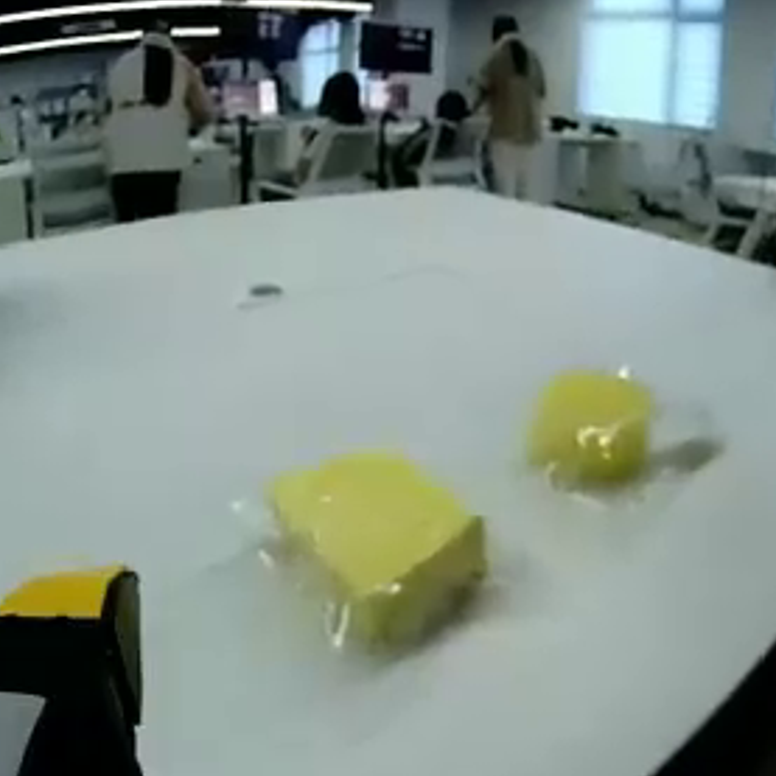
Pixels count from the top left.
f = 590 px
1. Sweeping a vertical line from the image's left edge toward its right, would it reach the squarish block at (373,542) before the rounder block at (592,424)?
Yes.
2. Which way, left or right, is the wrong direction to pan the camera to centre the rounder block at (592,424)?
Left.
